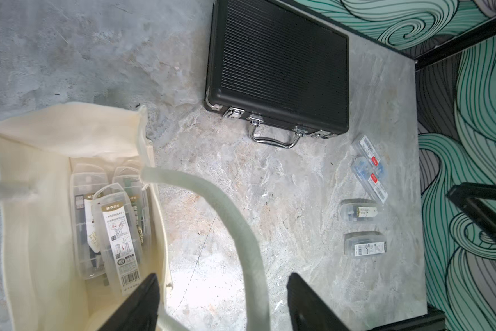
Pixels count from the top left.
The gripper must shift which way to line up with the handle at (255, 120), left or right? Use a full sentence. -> The lateral correction needed for the handle at (255, 120) is to the right.
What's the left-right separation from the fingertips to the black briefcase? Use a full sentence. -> I need to move sideways to line up with the black briefcase, and the move is 0.103 m to the right.
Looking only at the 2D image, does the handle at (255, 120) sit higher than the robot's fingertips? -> Yes.
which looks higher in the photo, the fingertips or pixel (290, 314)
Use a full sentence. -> The fingertips are higher in the photo.
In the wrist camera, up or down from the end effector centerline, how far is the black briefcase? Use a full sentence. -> In the wrist camera image, the vertical offset of the black briefcase from the gripper's pointing line is 0.077 m up.
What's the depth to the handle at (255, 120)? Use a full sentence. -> The camera's distance to the handle at (255, 120) comes out to 0.358 m.
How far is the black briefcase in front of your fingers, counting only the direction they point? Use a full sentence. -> Only counting the approach direction, the black briefcase is forward of the fingertip plane by 0.330 m.
